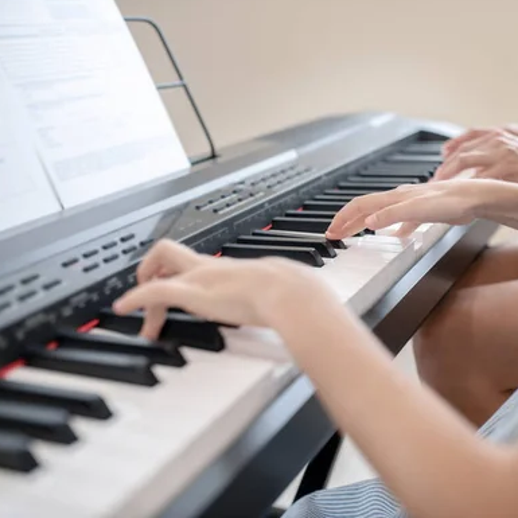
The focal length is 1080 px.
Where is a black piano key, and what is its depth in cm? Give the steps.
Pixel: (96, 365)
Opposite edges: (24, 355), (155, 376)
Size in the image = √((155 − 24)² + (376 − 355)²) = 133 px
Real size ≈ 8.5 cm
Depth = focal length × real size / size in the image = 1080 × 8.5 / 133 = 69.0 cm
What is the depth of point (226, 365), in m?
0.702
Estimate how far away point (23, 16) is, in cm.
92.3
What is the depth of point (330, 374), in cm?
64.2
